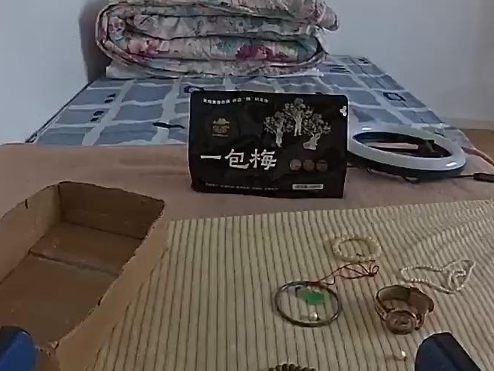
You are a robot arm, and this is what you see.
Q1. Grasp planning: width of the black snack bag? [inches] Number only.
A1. 6.0

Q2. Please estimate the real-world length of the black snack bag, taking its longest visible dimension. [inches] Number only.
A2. 9.2

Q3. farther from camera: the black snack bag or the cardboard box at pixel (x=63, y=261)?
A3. black snack bag

